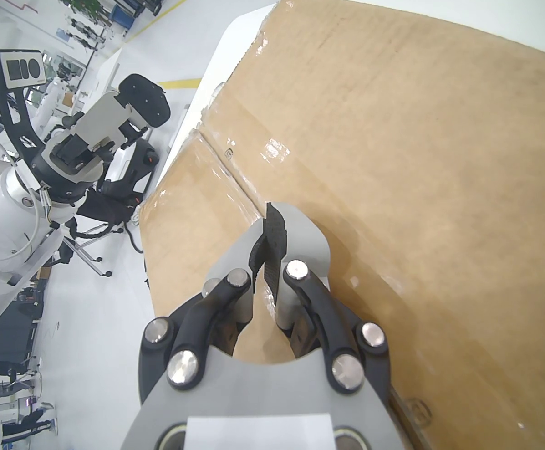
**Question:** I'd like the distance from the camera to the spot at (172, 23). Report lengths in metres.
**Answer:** 2.76

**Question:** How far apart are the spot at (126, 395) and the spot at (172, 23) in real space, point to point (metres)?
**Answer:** 4.30

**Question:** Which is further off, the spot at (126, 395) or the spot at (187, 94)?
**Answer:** spot at (187, 94)

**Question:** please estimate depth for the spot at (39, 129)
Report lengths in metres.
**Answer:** 1.33

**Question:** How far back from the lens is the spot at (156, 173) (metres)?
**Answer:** 2.09

